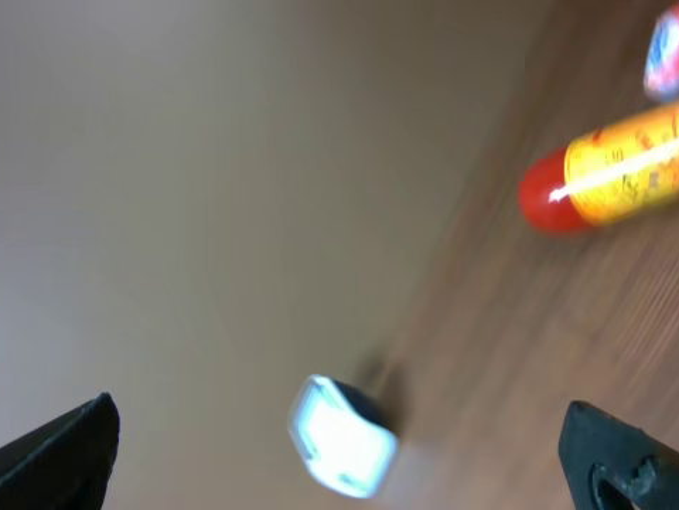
Query: Could you tell me how far apart the spot at pixel (662, 48) and the spot at pixel (177, 82) really are?
Options: 29 cm | 49 cm
Result: 49 cm
Query: Tell me the distance between the camera and the spot at pixel (79, 173).
Options: 56 cm | 88 cm
Result: 56 cm
Query: The spot at pixel (662, 48) or the spot at pixel (177, 82): which one is farther away from the camera?
Options: the spot at pixel (662, 48) | the spot at pixel (177, 82)
Result: the spot at pixel (177, 82)
Query: How far does the camera sit from the spot at pixel (456, 288)?
Options: 53 cm | 30 cm
Result: 53 cm
